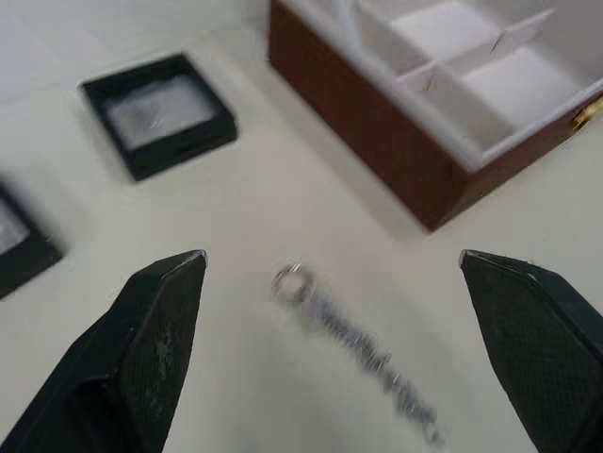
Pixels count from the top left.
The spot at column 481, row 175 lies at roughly 17.9 centimetres from the camera.
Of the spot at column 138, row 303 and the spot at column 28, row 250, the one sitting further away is the spot at column 28, row 250.
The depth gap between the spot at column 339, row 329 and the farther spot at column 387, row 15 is 11.6 centimetres.
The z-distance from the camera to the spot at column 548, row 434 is 6.7 centimetres.
